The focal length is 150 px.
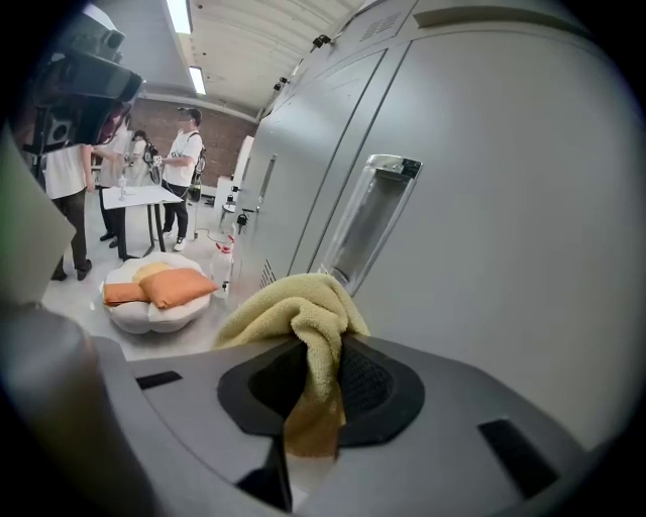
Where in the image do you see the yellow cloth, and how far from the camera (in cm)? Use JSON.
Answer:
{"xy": [294, 317], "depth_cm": 9.6}

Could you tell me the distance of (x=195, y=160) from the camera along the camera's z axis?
1.277 m

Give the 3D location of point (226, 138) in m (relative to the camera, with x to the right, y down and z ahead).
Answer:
(-2.871, -3.437, 3.310)

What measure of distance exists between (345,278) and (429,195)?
0.077m

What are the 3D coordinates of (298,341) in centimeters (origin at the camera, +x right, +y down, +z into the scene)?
(-1.7, 5.3, 8.8)

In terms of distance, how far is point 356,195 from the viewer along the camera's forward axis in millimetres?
108

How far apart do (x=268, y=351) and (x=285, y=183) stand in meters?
0.223

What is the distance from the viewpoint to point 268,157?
31.1cm

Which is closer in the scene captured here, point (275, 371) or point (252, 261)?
point (275, 371)

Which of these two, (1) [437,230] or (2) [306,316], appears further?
(2) [306,316]

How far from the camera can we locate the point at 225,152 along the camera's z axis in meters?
3.502

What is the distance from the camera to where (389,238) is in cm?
8.7

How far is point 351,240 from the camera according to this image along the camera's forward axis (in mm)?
111

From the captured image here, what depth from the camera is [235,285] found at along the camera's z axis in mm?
533

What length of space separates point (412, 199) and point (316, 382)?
12.8 centimetres

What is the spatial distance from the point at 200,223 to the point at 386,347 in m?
3.442

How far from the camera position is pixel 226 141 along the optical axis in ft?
10.997

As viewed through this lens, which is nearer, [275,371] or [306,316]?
[275,371]
